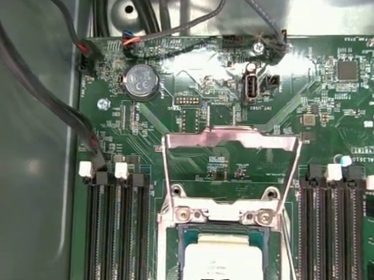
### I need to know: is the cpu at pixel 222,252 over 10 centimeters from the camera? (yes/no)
Yes

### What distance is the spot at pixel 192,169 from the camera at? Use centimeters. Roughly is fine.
20 centimeters

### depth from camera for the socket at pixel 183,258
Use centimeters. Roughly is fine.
19 centimeters

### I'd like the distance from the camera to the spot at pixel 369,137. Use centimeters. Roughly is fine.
20 centimeters

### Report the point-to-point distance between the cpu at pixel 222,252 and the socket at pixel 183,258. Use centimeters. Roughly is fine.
2 centimeters

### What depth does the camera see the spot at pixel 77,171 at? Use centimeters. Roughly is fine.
20 centimeters

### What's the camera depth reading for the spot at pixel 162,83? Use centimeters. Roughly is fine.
21 centimeters

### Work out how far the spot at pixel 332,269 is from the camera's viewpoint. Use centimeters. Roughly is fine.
19 centimeters

